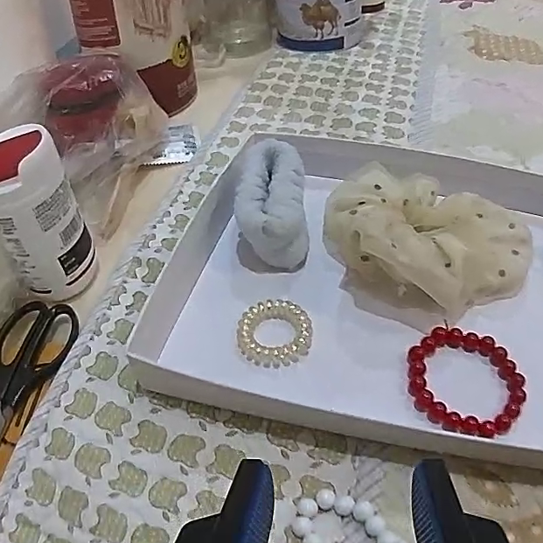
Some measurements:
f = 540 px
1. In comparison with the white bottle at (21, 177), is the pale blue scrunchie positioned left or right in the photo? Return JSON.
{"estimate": "right"}
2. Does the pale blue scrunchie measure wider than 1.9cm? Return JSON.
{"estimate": true}
